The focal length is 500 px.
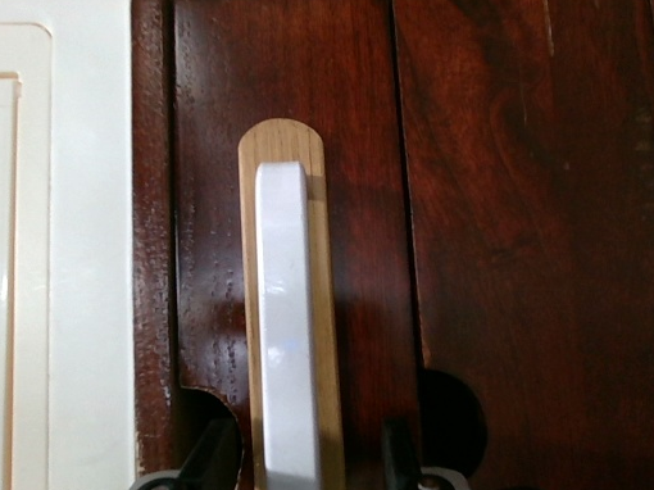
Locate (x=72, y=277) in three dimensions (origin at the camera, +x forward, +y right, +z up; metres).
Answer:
(0.172, -0.087, -0.011)

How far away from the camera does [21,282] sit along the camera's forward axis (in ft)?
0.563

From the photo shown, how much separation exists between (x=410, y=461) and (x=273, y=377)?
0.138ft

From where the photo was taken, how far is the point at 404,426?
14.5 cm

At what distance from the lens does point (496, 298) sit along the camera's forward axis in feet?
0.558

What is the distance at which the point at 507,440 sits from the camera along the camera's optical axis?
16.4cm

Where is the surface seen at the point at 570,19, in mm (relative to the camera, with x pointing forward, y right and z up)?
(185, 91, 84)

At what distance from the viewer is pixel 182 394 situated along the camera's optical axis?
6.60 inches

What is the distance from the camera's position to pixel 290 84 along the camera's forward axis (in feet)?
0.591

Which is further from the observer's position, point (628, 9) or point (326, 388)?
point (628, 9)

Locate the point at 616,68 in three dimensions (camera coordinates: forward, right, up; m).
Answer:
(0.183, 0.108, 0.066)

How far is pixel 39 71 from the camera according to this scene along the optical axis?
0.182 meters

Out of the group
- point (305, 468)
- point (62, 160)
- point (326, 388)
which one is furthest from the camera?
point (62, 160)

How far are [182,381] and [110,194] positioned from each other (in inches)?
2.75

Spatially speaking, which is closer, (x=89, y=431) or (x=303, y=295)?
(x=303, y=295)

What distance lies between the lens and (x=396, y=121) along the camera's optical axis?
0.179 m

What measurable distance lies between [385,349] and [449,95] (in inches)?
3.69

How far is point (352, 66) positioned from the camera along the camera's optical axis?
18.1cm

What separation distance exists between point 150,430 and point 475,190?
13.8 centimetres

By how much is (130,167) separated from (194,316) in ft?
0.189

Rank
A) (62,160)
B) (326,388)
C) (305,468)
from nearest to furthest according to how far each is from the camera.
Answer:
(305,468) < (326,388) < (62,160)

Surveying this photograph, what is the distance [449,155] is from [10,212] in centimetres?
15.5

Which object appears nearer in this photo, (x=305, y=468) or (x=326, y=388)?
(x=305, y=468)
